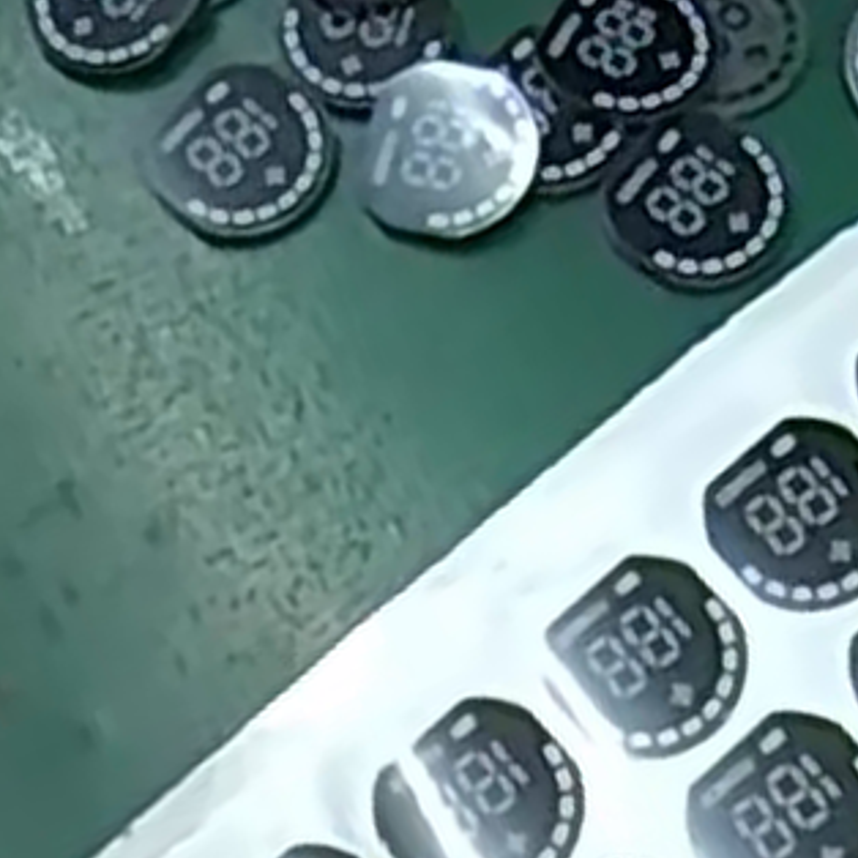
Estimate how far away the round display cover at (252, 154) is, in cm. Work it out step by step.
Opposite edges: (177, 220), (306, 93)
Physical size ~ 3.1 cm
Apparent size = sqrt((306 - 177)**2 + (220 - 93)**2) = 181 px
Focal length ~ 2080 px
Distance from the camera = focal length * physical size / apparent size = 2080 * 3.1 / 181 = 35.6 cm
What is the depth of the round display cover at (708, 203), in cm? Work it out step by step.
Opposite edges: (604, 203), (789, 203)
Physical size ~ 3.2 cm
Apparent size = 789 - 604 = 185 px
Distance from the camera = focal length * physical size / apparent size = 2080 * 3.2 / 185 = 36.0 cm
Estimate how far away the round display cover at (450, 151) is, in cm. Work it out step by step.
Opposite edges: (360, 153), (542, 153)
Physical size ~ 3.1 cm
Apparent size = 542 - 360 = 182 px
Distance from the camera = focal length * physical size / apparent size = 2080 * 3.1 / 182 = 35.4 cm
